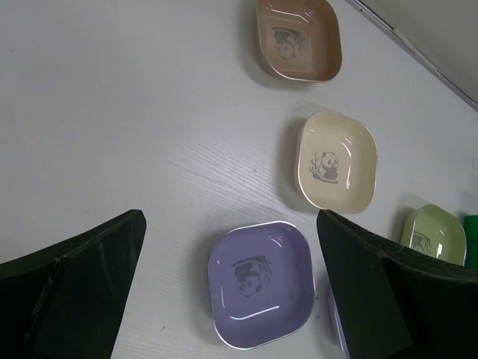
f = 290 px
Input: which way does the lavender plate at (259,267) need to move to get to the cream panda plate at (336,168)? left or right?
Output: Right.
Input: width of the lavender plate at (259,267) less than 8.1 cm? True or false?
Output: False.
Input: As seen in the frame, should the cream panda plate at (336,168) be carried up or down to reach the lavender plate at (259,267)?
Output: Down.
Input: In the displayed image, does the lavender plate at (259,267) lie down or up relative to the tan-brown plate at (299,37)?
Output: Down.
